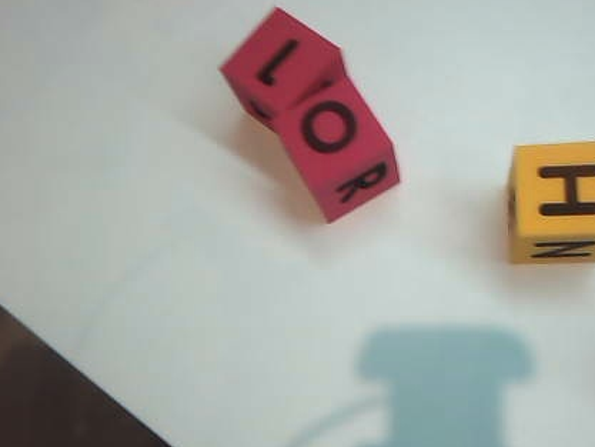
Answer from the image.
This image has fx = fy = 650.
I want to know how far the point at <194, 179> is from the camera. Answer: Around 418 millimeters
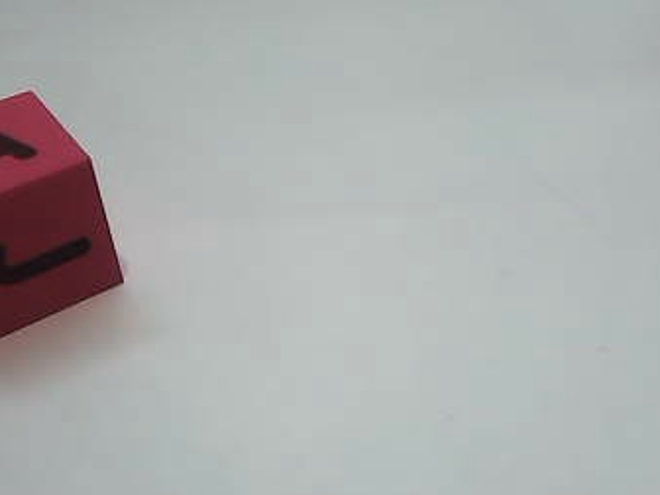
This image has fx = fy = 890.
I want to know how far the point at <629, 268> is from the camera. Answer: Around 292 millimeters
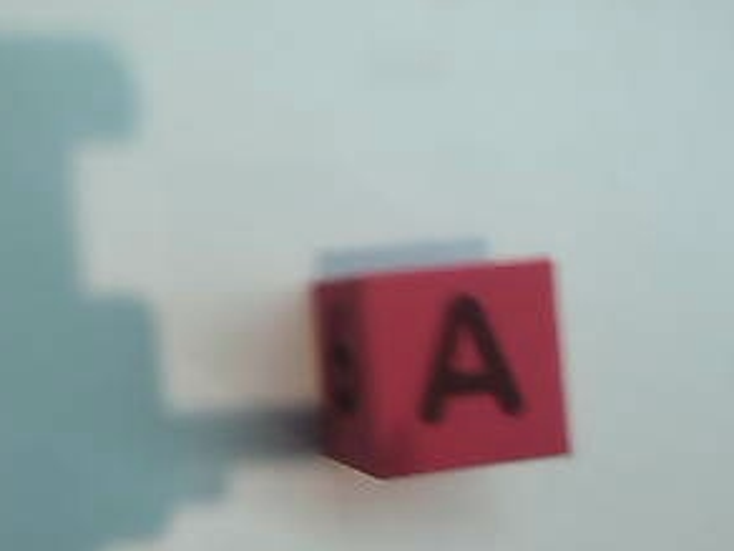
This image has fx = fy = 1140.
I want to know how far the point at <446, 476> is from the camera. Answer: Around 337 millimeters
